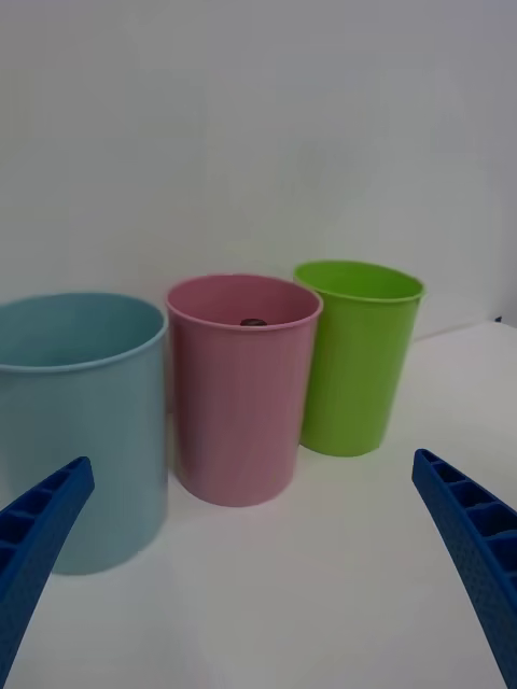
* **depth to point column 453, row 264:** 843mm
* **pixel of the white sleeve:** no white sleeve visible
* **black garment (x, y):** not in view
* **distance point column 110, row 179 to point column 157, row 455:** 295mm
